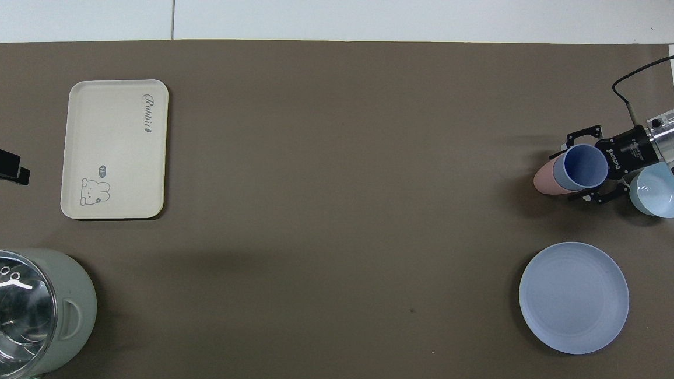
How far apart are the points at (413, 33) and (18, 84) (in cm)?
89.1
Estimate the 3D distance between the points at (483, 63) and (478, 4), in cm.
14.4
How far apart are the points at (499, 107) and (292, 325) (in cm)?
65.3
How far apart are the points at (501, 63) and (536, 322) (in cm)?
56.4
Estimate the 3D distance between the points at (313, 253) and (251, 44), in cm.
48.6
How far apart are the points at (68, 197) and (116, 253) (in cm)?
16.0
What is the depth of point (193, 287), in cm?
84.1
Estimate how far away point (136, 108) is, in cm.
88.1
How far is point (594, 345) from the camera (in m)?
0.812
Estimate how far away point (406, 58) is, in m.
0.894
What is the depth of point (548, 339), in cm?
81.1
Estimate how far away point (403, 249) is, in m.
0.848
